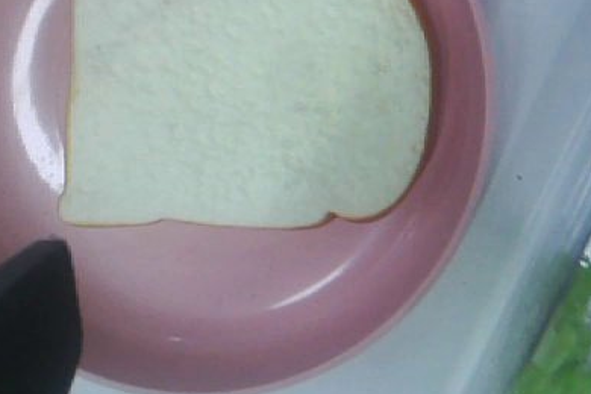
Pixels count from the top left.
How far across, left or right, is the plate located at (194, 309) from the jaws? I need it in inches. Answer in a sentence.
The TCP must translate sideways to align with the plate, by 1.9 in to the left.
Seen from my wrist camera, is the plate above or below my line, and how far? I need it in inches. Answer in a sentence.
To bring the jaws onto the plate vertically in the wrist view, the gripper should travel 4.4 in down.
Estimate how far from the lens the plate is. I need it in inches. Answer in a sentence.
The plate sits 11.4 in from the camera.
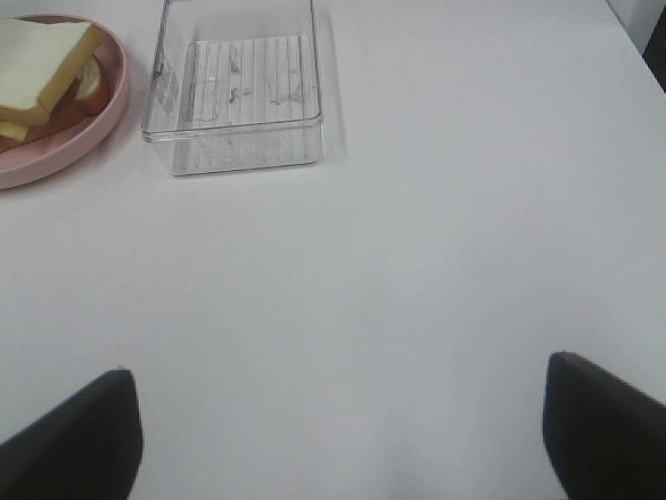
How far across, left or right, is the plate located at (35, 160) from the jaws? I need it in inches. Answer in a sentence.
The TCP must translate sideways to align with the plate, by 8.5 in to the left.
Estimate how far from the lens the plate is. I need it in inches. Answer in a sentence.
The plate sits 17.0 in from the camera.
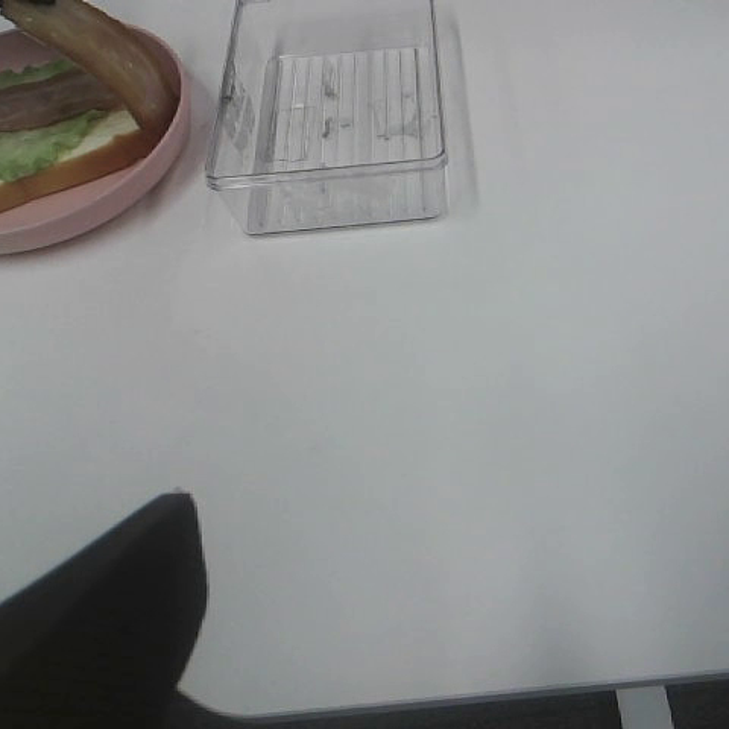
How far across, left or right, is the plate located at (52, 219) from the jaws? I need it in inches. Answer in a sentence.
The TCP must translate sideways to align with the plate, by 8.8 in to the left.
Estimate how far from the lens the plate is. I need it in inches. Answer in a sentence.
The plate sits 16.9 in from the camera.
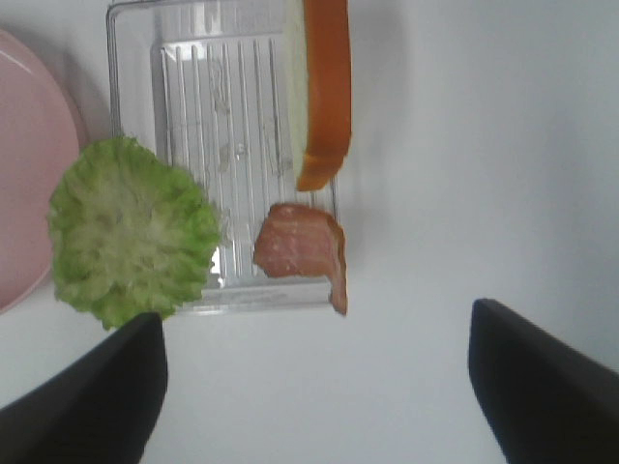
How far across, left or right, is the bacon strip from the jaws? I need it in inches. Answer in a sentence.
The TCP must translate sideways to align with the bacon strip, by 0.1 in to the left.
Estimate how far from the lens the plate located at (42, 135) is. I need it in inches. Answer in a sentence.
The plate located at (42, 135) sits 12.6 in from the camera.
